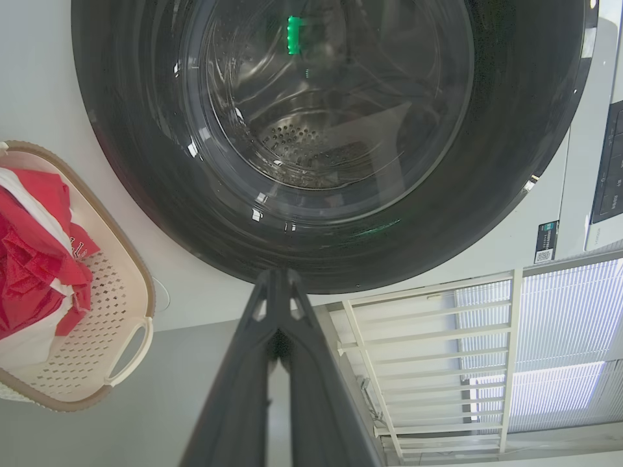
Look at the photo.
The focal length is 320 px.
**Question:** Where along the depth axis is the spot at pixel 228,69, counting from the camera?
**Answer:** 14.1 in

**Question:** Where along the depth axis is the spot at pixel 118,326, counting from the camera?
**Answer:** 17.7 in

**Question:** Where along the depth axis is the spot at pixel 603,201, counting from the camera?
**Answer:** 16.4 in

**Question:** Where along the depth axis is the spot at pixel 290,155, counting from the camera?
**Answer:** 16.1 in

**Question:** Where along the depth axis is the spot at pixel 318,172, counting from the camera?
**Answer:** 16.3 in

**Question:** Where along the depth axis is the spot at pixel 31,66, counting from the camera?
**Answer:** 12.9 in

